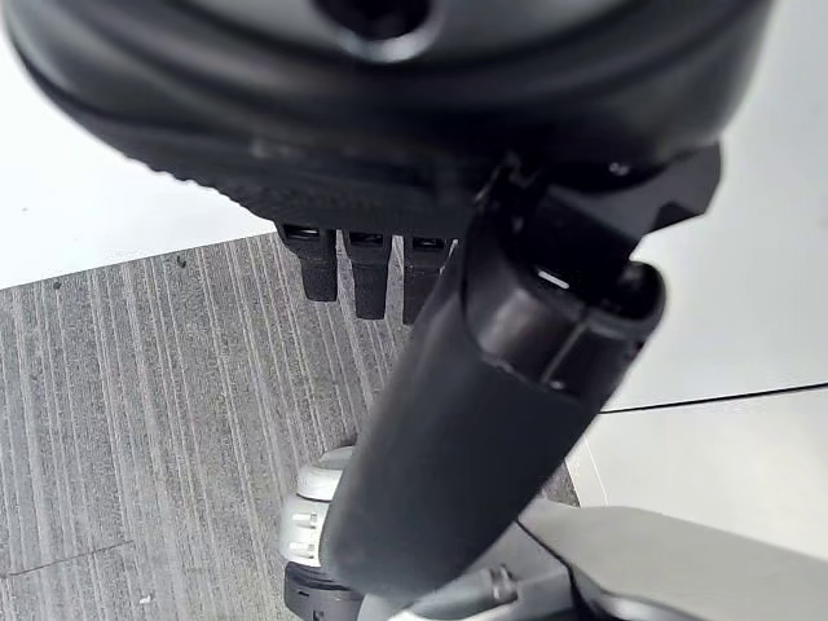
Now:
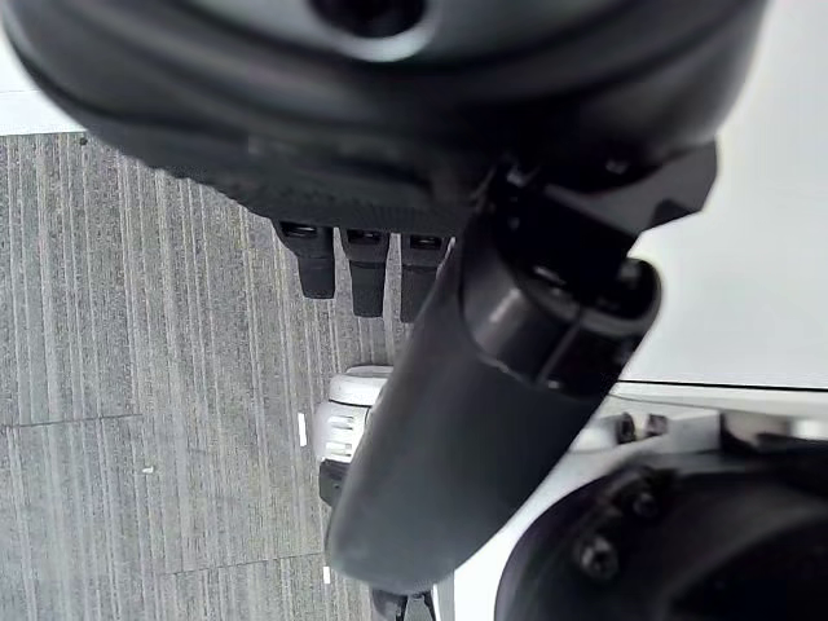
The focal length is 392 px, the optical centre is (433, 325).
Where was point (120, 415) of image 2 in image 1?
[112, 546]
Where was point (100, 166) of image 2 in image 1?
[74, 304]
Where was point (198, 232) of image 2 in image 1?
[172, 347]
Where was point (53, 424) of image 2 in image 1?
[46, 567]
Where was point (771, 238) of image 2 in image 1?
[669, 258]
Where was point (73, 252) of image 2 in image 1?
[54, 390]
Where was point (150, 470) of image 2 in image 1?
[147, 599]
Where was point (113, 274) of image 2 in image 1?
[94, 404]
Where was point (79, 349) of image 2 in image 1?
[66, 485]
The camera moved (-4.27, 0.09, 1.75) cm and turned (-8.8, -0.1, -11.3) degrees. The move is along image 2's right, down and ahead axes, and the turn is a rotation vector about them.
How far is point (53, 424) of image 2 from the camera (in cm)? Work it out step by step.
Match in image 1: (46, 567)
Lens distortion: too large to triangulate
Estimated depth ≈ 54.8 cm
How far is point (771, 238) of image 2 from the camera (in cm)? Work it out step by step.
Match in image 1: (669, 258)
Lens distortion: small
With the camera's turn undone = (669, 258) rotated by (8.8, 0.1, 11.3) degrees = (692, 244)
Disparity in x = 692 - 771 = -79 px
Pixels from centre = 692 - 433 = 259 px
Depth = (focal length · move right - pixels from centre · move ahead) / disparity = (392 · (-4.27) - 259 · 1.75) / (-79) = (-1673.84 - 453.25) / (-79) = -2127.09 / (-79) = 26.9 cm
